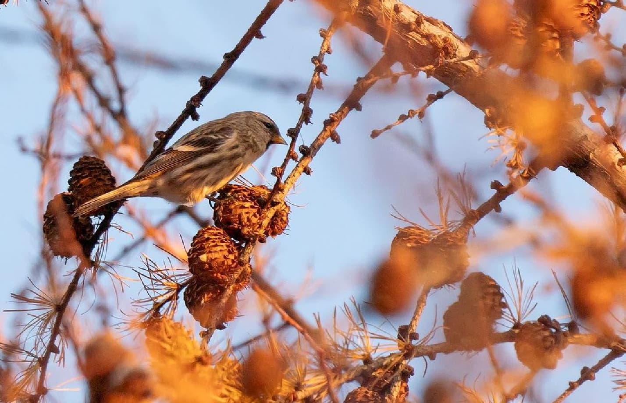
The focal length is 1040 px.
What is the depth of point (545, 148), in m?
0.248
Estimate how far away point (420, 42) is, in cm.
37.1
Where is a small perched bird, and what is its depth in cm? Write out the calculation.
Location: (198, 162)
Endpoints: (72, 214), (275, 124)
Size in pixels = √((275 − 72)² + (214 − 124)²) = 222 px
Physical size ≈ 11.8 cm
Distance from the camera = focal length × physical size / size in pixels = 1040 × 11.8 / 222 = 55.3 cm
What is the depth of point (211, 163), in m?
0.550
